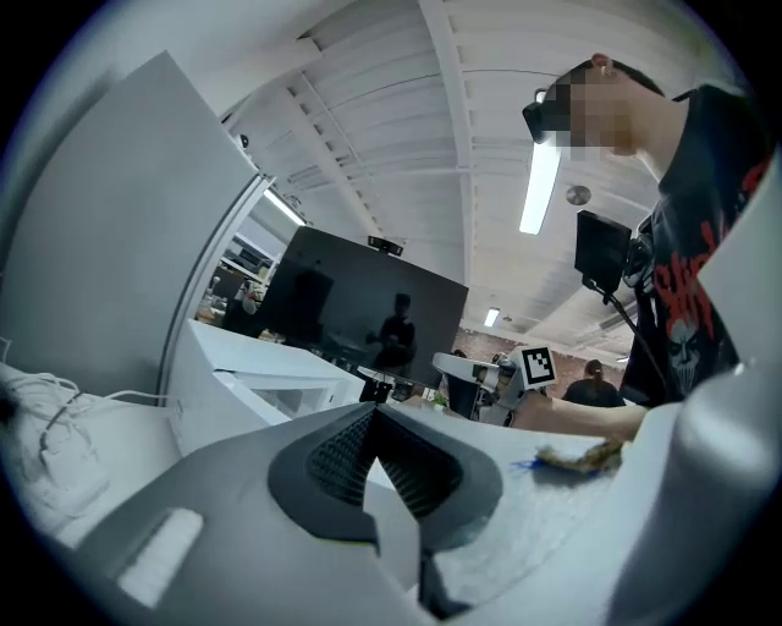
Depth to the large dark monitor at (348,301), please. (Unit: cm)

108.6

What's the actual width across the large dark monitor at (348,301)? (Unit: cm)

70.3

